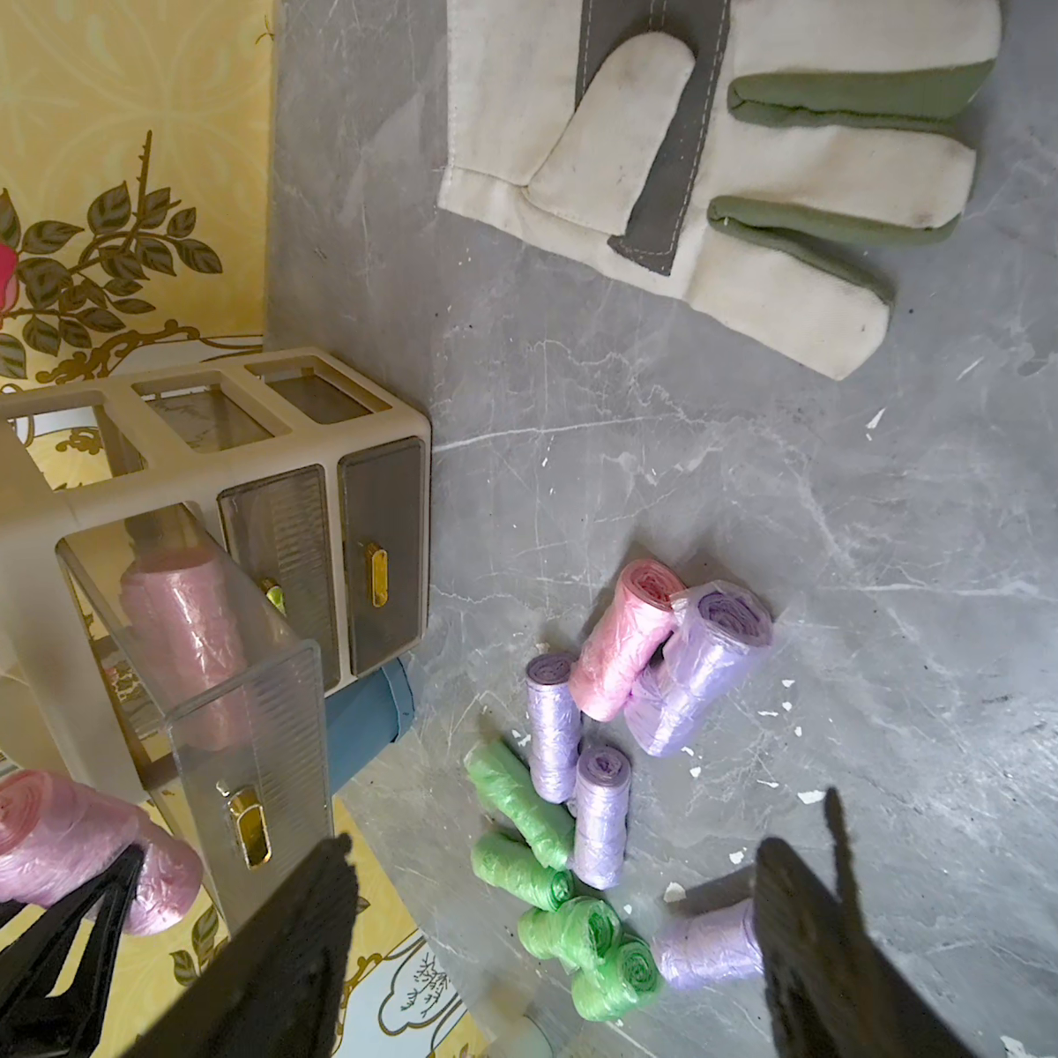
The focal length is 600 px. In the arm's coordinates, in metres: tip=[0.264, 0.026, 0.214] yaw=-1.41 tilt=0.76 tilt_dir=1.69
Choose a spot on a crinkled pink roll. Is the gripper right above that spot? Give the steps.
Crinkled pink roll: at (635, 622)
Spot straight below the gripper: (916, 496)
Gap right in the image ~ -0.102 m
Gap up in the image ~ -0.085 m
Image right, in the arm's axes = (cos(yaw), sin(yaw)) = (cos(-1.41), sin(-1.41)) = (0.160, -0.987)
Image up, in the arm's axes = (-sin(yaw), cos(yaw)) = (0.987, 0.160)
Move = gap right * image right + gap up * image up = -0.102 * (0.160, -0.987) + (-0.085) * (0.987, 0.160) = (-0.100, 0.087) m
Goal = tip + move = (0.264, 0.026) + (-0.100, 0.087) = (0.164, 0.113) m
Length of the move = sqrt((-0.100)**2 + 0.087**2) = 0.133 m
Lined up (within 0.02 m)? 0.133 >= 0.02, so no
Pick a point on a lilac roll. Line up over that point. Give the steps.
Lilac roll: at (723, 641)
Spot straight below the gripper: (916, 496)
Gap right in the image ~ -0.053 m
Gap up in the image ~ -0.072 m
Image right, in the arm's axes = (cos(yaw), sin(yaw)) = (cos(-1.41), sin(-1.41)) = (0.160, -0.987)
Image up, in the arm's axes = (-sin(yaw), cos(yaw)) = (0.987, 0.160)
Move = gap right * image right + gap up * image up = -0.053 * (0.160, -0.987) + (-0.072) * (0.987, 0.160) = (-0.080, 0.041) m
Goal = tip + move = (0.264, 0.026) + (-0.080, 0.041) = (0.184, 0.067) m
Length of the move = sqrt((-0.080)**2 + 0.041**2) = 0.090 m
Lined up before moving (within 0.02 m)? 0.090 >= 0.02, so no
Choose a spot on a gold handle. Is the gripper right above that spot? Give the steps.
Gold handle: at (376, 553)
Spot straight below the gripper: (916, 496)
Gap right in the image ~ -0.306 m
Gap up in the image ~ -0.108 m
Image right, in the arm's axes = (cos(yaw), sin(yaw)) = (cos(-1.41), sin(-1.41)) = (0.160, -0.987)
Image up, in the arm's axes = (-sin(yaw), cos(yaw)) = (0.987, 0.160)
Move = gap right * image right + gap up * image up = -0.306 * (0.160, -0.987) + (-0.108) * (0.987, 0.160) = (-0.156, 0.285) m
Goal = tip + move = (0.264, 0.026) + (-0.156, 0.285) = (0.108, 0.311) m
Length of the move = sqrt((-0.156)**2 + 0.285**2) = 0.325 m
Lined up (within 0.02 m)? 0.325 >= 0.02, so no
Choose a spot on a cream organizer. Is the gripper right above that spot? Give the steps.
Cream organizer: at (123, 707)
Spot straight below the gripper: (916, 496)
Gap right in the image ~ -0.325 m
Gap up in the image ~ -0.151 m
Image right, in the arm's axes = (cos(yaw), sin(yaw)) = (cos(-1.41), sin(-1.41)) = (0.160, -0.987)
Image up, in the arm's axes = (-sin(yaw), cos(yaw)) = (0.987, 0.160)
Move = gap right * image right + gap up * image up = -0.325 * (0.160, -0.987) + (-0.151) * (0.987, 0.160) = (-0.201, 0.297) m
Goal = tip + move = (0.264, 0.026) + (-0.201, 0.297) = (0.063, 0.323) m
Length of the move = sqrt((-0.201)**2 + 0.297**2) = 0.359 m
Lined up (within 0.02 m)? 0.359 >= 0.02, so no
